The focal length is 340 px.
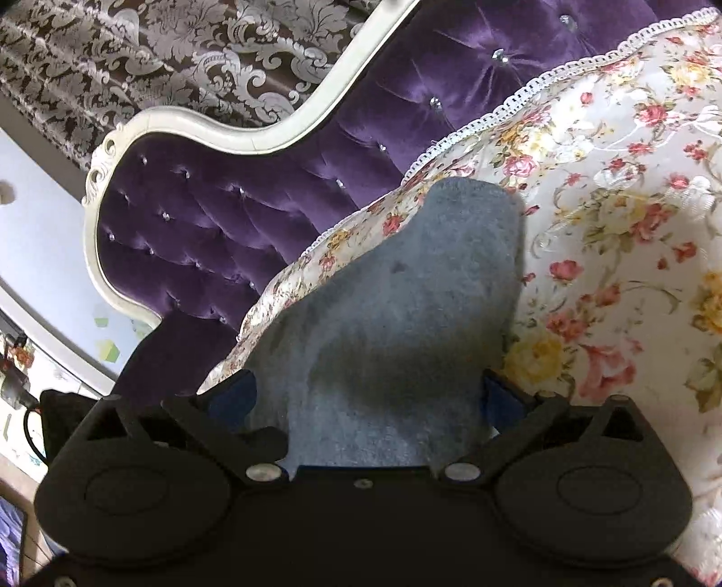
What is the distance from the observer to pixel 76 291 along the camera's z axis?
65.1cm

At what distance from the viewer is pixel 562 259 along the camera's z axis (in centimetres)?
13.6

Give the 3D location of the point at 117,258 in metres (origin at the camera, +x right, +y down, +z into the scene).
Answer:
(-0.538, -0.081, 0.585)

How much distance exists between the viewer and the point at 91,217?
572 millimetres

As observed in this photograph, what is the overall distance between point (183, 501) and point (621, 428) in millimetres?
100

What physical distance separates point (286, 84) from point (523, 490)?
1.712 ft

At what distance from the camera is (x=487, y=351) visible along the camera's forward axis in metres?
0.137

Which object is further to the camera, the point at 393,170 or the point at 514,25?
the point at 393,170

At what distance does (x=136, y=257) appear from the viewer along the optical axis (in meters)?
0.589

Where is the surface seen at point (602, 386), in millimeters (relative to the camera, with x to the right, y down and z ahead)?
(82, 31, 92)

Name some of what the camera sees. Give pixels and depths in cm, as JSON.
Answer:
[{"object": "bedspread", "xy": [632, 225], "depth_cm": 11.1}]

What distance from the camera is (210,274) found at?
0.615 meters

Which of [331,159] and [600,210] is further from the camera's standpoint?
[331,159]

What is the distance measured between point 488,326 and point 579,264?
51mm

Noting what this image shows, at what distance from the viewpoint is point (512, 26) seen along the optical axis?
21.4 centimetres

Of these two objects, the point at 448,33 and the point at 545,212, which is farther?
the point at 448,33

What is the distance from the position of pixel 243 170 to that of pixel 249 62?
0.181m

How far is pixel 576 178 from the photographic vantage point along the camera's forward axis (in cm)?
15.3
